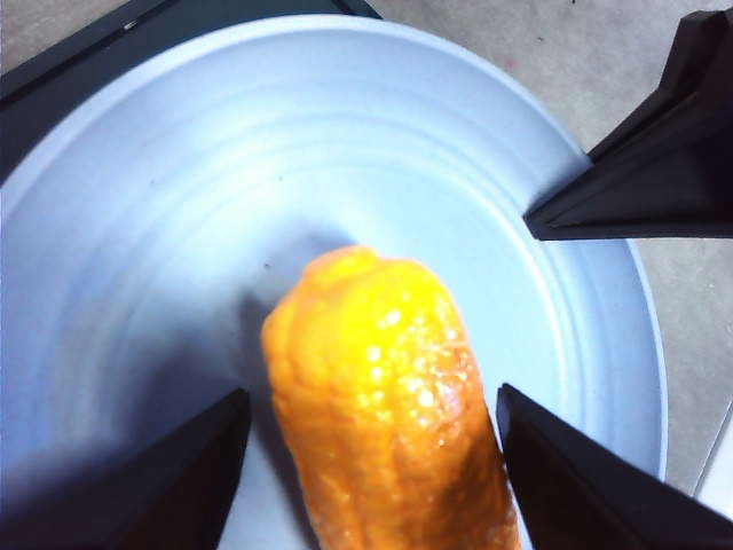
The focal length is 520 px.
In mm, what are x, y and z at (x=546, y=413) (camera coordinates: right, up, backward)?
(35, -28, -105)

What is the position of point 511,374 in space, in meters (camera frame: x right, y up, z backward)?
(0.049, -0.036, -0.189)

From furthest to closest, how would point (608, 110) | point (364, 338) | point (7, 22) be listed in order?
point (608, 110) → point (7, 22) → point (364, 338)

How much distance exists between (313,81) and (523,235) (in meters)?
0.096

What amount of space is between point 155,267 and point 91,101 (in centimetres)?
4.8

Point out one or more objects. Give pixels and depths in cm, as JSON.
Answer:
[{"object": "plate", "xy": [173, 195], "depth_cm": 13.4}, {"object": "corn", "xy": [384, 414], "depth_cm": 10.0}]

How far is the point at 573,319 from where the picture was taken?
19.3 centimetres

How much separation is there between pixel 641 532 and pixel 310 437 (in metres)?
0.061

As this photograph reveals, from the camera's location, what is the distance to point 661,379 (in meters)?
0.183

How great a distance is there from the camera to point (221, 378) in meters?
0.147

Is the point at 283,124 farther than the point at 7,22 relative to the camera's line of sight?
No

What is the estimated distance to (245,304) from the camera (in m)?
0.151

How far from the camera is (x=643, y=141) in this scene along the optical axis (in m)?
0.158

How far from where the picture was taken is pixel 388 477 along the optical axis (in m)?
0.101

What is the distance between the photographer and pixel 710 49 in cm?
15.3

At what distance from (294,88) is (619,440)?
161 millimetres

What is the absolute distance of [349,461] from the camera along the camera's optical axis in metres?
0.103

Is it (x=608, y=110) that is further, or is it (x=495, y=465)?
(x=608, y=110)
